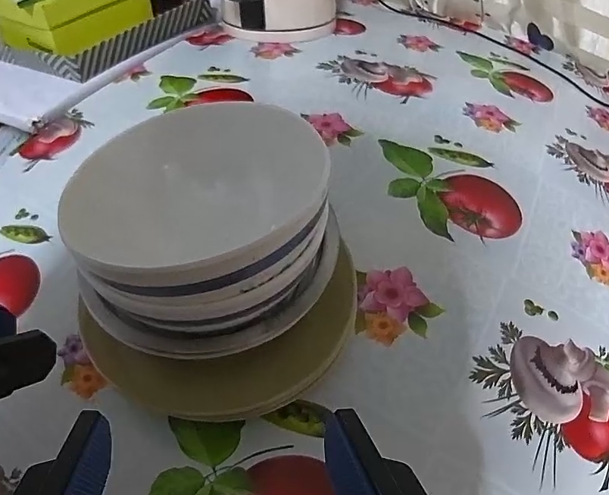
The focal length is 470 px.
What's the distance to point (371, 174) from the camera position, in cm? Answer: roughly 35.1 cm
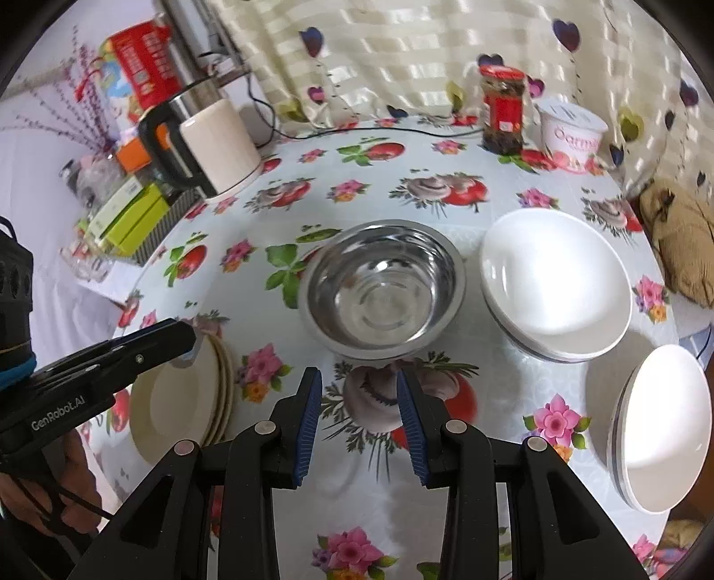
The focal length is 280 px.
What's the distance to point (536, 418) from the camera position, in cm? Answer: roughly 15.2 cm
